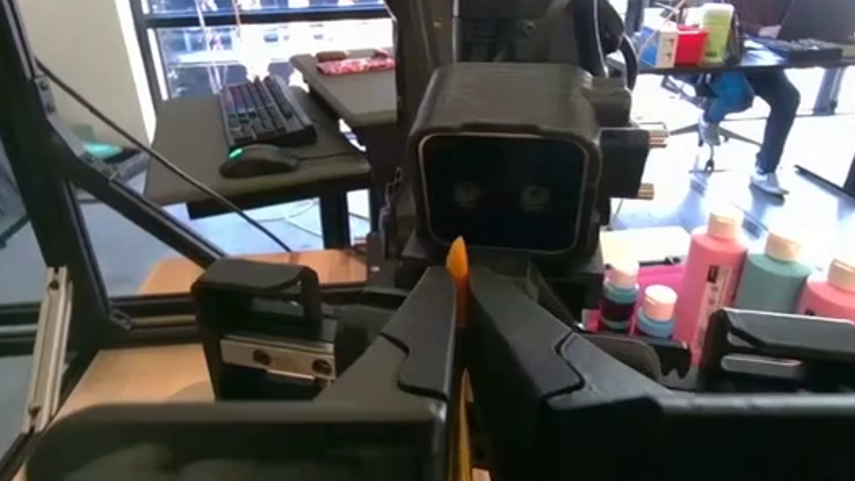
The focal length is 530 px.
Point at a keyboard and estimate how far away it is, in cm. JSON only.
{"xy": [264, 113], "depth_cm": 103.7}
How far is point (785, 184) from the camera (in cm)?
285.4
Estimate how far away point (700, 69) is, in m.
2.00
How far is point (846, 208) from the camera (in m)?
2.59
